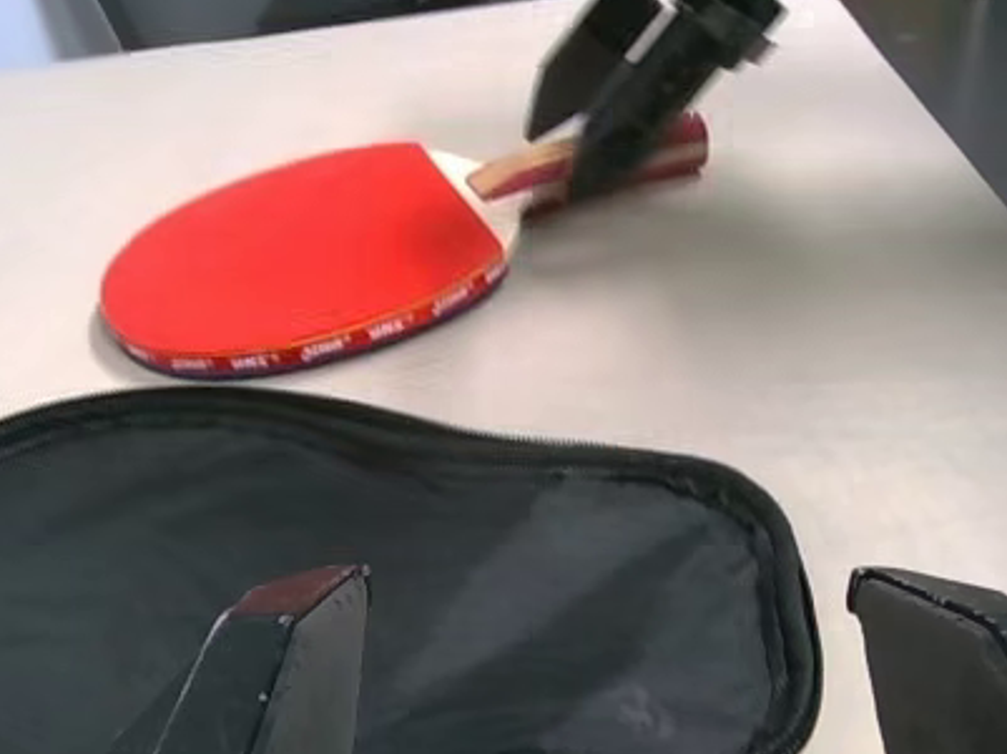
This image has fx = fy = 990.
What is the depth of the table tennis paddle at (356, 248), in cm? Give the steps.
Real size ~ 18.1 cm
Endpoints: (107, 320), (561, 190)
Apparent size = sqrt((561 - 107)**2 + (320 - 190)**2) = 472 px
Distance from the camera = focal length * real size / apparent size = 990 * 18.1 / 472 = 38.0 cm
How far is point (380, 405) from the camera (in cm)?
31.6
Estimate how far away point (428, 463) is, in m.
0.276
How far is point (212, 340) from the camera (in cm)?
34.5
